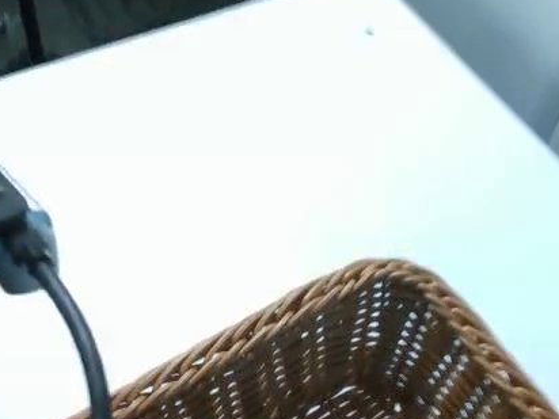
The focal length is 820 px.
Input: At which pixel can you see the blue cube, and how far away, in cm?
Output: not in frame
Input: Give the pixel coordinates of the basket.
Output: (451, 366)
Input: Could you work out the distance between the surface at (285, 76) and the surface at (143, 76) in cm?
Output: ~12.3 centimetres
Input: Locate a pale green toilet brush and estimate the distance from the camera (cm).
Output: not in the image
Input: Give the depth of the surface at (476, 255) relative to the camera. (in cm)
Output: ~63.2 centimetres
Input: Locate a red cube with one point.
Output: red cube not visible
